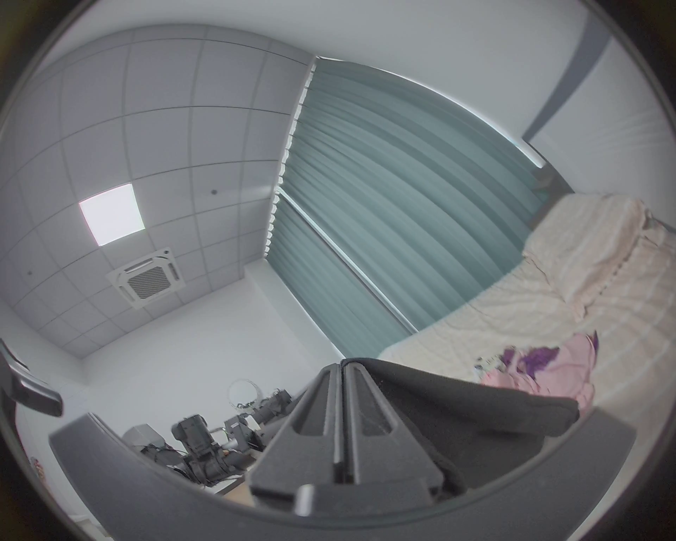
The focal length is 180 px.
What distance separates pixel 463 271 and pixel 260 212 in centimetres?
277.4

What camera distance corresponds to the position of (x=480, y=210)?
1.091 metres

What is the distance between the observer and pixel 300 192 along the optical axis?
222.5cm

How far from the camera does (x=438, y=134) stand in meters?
1.055

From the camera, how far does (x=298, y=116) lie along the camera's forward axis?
1.752 meters

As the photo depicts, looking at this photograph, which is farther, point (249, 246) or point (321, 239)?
point (249, 246)

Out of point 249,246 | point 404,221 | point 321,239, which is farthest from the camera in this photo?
point 249,246

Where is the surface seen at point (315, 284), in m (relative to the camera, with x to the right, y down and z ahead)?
(-0.330, 0.205, 2.761)

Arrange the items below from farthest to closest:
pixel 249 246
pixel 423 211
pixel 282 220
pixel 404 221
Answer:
pixel 249 246 > pixel 282 220 > pixel 404 221 > pixel 423 211

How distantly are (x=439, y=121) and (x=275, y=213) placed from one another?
2.496m

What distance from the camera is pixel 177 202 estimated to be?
5.068ft

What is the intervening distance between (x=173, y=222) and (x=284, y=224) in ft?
5.092

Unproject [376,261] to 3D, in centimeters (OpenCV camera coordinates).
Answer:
(40.7, -9.8, 188.6)

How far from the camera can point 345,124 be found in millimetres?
1468

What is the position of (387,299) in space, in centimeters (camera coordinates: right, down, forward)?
(54.9, 32.3, 195.9)

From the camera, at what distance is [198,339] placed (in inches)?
99.33

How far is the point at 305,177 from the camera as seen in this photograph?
2075 mm

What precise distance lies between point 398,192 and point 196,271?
9.948 ft

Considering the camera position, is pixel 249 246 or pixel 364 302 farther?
pixel 249 246

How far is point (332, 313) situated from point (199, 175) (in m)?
2.524

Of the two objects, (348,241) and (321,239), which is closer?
(348,241)

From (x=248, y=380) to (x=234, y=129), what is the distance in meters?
3.380

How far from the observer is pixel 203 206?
73.11 inches
